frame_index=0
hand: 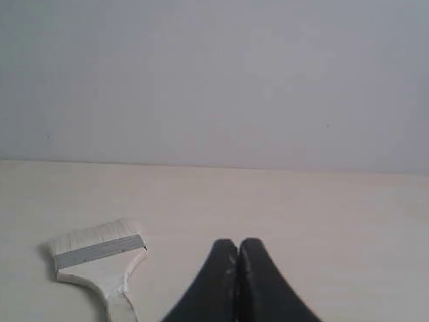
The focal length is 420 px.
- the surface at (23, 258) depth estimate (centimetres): 49.0
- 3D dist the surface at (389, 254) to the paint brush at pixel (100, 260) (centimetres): 32.9
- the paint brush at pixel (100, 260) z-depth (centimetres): 48.5
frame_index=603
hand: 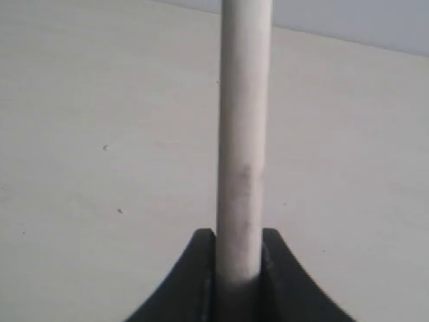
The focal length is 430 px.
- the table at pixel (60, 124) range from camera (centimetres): 32.1
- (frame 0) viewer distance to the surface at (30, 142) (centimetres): 73.2
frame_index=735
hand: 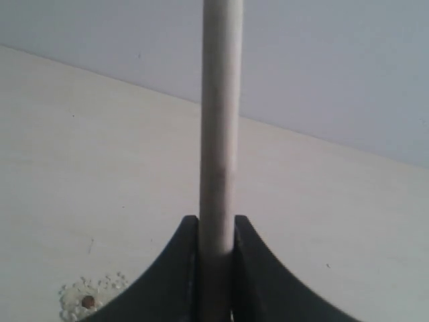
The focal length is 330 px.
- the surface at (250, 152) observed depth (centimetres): 43.6
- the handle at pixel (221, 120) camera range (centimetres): 8.3
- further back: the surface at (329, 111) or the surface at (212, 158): surface at (329, 111)
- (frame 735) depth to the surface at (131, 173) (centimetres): 32.3
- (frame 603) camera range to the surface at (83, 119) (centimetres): 32.6
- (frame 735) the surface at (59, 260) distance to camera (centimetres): 22.8
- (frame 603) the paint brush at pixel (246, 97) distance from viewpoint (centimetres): 8.1
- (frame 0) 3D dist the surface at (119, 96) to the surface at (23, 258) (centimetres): 28.6
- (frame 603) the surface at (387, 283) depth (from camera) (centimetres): 25.3
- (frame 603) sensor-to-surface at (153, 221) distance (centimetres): 26.9
